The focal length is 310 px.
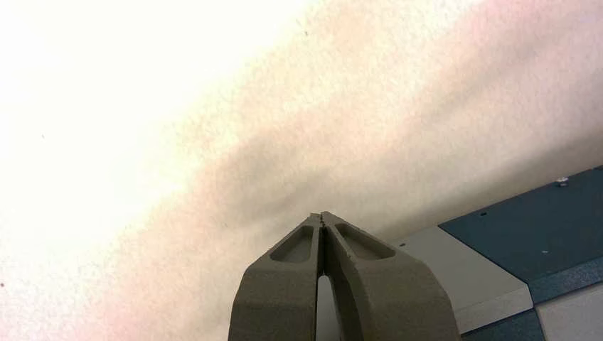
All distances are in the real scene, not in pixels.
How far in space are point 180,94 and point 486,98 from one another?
0.18m

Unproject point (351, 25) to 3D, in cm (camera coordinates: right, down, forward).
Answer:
(3.0, -8.5, 17.9)

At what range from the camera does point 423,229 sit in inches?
7.67

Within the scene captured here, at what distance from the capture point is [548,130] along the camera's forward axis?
19.0cm

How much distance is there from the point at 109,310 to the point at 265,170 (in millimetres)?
138

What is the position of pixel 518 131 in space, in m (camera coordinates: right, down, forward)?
(0.135, -0.025, 0.189)

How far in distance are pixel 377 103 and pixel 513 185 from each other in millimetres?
102

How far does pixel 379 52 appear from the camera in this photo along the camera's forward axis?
7.13 inches

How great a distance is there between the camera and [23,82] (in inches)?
7.07

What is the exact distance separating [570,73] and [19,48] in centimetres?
32.8

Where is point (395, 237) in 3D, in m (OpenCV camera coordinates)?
(0.061, 0.043, 0.196)

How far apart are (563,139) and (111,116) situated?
0.913ft

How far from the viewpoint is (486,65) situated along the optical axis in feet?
0.60

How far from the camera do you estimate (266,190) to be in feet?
0.63

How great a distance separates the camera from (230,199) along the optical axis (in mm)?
191

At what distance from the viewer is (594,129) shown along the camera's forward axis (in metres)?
0.19

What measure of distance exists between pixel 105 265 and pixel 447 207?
0.726 feet

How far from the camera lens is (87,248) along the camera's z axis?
7.62 inches
